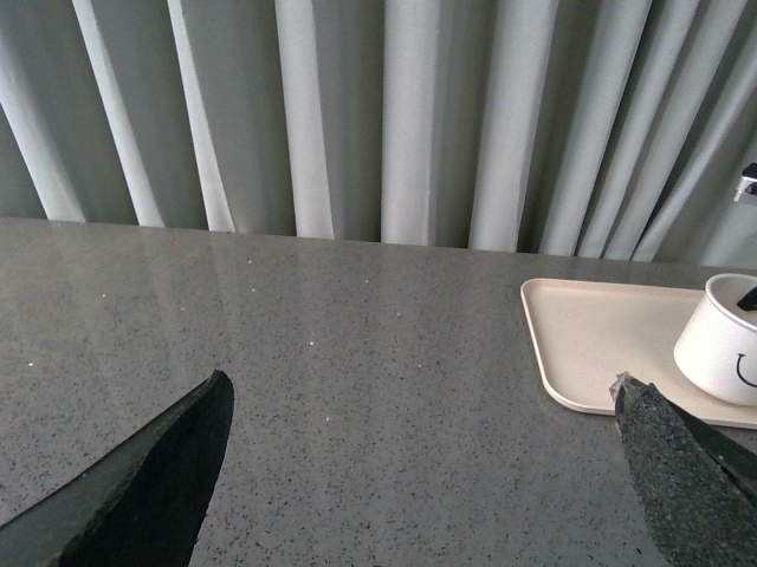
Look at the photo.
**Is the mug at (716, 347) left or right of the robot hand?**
right

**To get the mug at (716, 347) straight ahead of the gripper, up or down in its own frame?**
down

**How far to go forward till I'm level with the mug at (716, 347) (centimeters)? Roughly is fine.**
26

